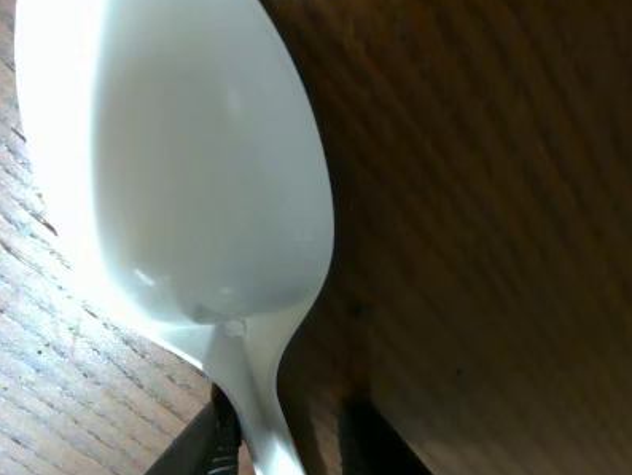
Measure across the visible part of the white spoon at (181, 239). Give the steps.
Real size ≈ 3.8 cm
Edges: (71, 260), (331, 212)
Size in pixels = √((331 − 71)² + (260 − 212)²) = 264 px
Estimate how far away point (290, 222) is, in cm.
7.2
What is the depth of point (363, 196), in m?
0.071
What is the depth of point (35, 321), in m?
0.082
